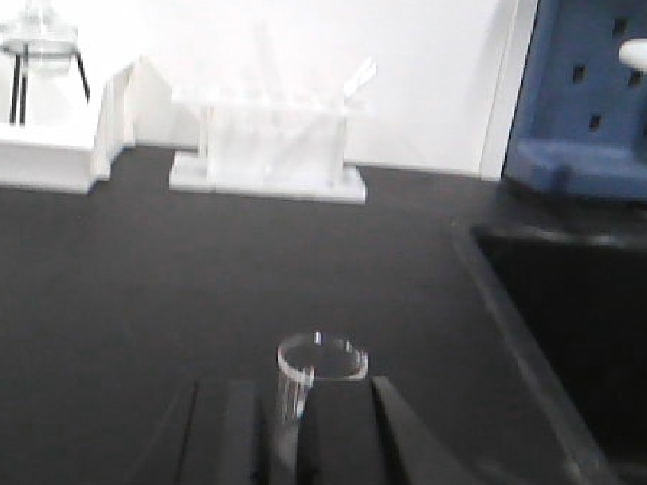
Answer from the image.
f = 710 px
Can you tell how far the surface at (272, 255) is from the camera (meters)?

0.638 meters

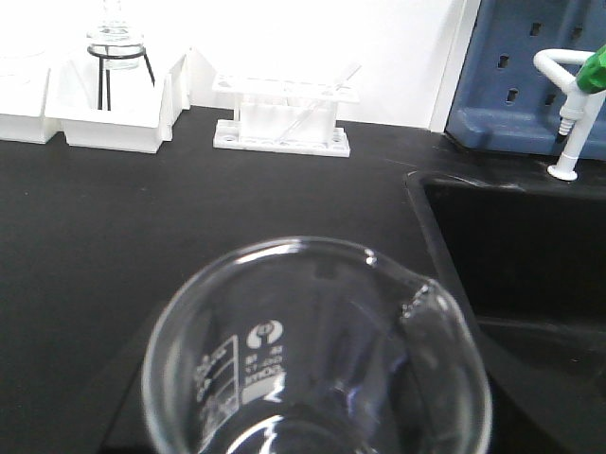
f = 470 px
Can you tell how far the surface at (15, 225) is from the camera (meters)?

0.531 meters

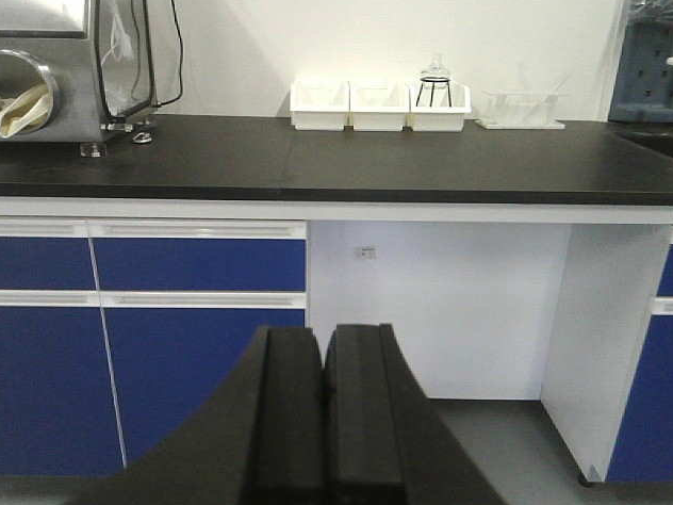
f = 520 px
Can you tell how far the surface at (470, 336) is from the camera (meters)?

1.449 meters

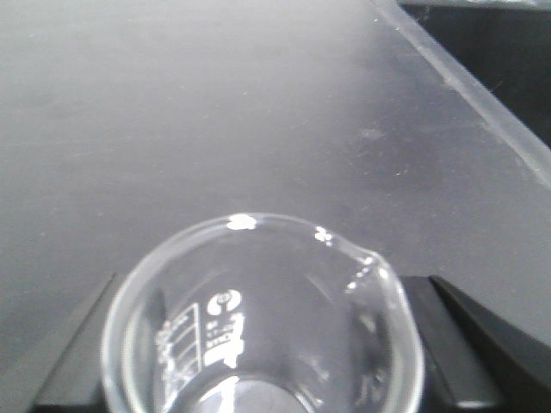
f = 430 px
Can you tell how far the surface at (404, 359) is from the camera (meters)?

0.080 meters

